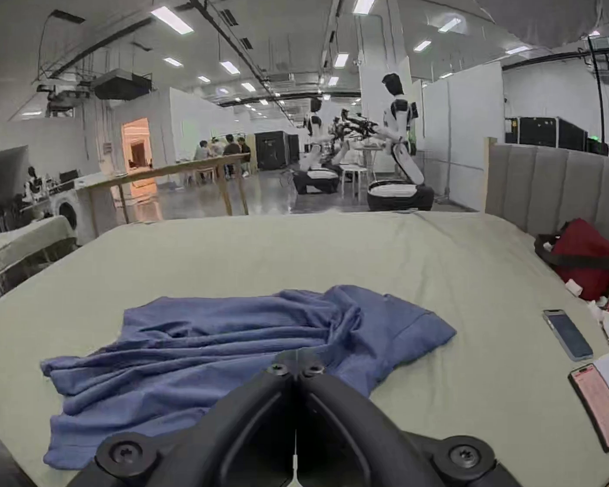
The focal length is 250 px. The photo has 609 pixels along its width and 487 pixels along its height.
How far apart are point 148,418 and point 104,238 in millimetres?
1166

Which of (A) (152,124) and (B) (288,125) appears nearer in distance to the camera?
(A) (152,124)

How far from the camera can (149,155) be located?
636.0cm

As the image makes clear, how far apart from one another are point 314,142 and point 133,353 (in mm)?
3785

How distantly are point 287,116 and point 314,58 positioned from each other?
7.620 feet

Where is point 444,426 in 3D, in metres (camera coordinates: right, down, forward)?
(0.162, 0.208, 0.200)

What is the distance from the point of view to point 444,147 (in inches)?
115.65

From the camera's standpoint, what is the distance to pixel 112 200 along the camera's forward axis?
233.0cm

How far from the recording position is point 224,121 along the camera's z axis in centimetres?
734.5

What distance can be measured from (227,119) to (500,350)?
876.0cm

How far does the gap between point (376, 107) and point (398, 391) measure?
6064 mm

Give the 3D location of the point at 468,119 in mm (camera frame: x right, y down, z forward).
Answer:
(1958, -1484, 2292)

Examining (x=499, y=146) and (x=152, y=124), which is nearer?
(x=499, y=146)

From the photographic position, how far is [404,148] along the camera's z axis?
2293 mm

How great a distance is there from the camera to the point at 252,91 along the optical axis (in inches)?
276.53

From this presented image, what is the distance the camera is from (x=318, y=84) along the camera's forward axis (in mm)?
7215

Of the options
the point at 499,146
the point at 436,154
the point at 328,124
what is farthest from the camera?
the point at 328,124

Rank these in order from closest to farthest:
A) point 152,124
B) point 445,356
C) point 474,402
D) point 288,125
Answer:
point 474,402 < point 445,356 < point 152,124 < point 288,125

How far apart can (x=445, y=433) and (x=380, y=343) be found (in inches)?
5.90

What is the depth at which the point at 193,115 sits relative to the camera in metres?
6.68

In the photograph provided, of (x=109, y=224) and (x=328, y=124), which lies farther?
(x=328, y=124)

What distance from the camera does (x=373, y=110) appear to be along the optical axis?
16.745 ft

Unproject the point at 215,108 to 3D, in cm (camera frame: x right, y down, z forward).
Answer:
(-301.1, -466.0, 732.1)
